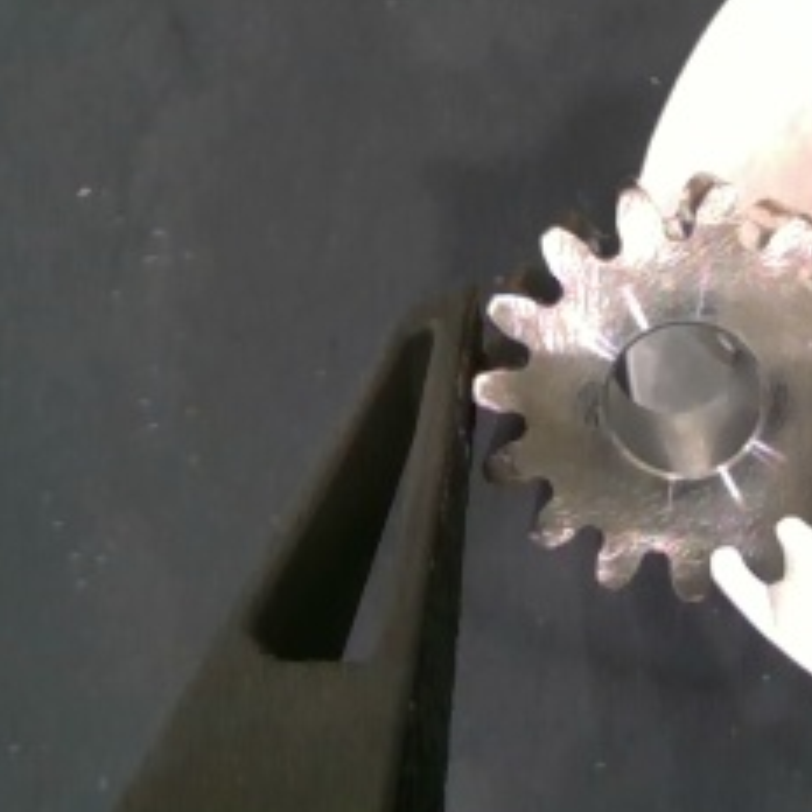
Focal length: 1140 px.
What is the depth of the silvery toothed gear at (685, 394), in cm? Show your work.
Physical size ≈ 3.7 cm
Edge pixels: (636, 186), (722, 547)
Size in the image = √((722 − 636)² + (547 − 186)²) = 371 px
Distance from the camera = focal length × physical size / size in the image = 1140 × 3.7 / 371 = 11.4 cm
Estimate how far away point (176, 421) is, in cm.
17.3
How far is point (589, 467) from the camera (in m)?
0.113
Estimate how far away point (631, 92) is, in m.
0.165
